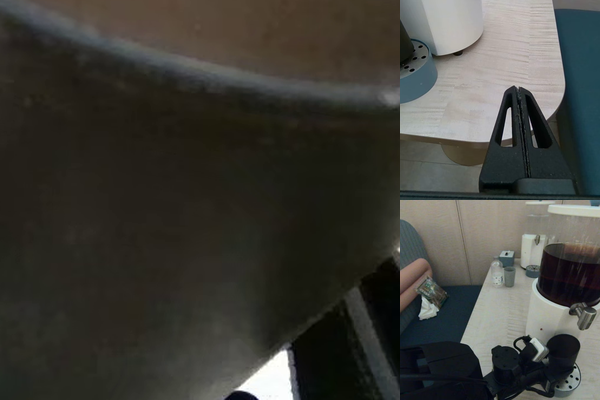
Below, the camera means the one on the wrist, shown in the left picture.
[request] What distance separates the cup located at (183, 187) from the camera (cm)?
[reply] 5.4 centimetres
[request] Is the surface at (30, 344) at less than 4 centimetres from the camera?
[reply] No
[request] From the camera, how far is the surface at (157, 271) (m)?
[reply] 0.064 metres
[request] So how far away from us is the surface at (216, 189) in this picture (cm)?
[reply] 5.4 centimetres
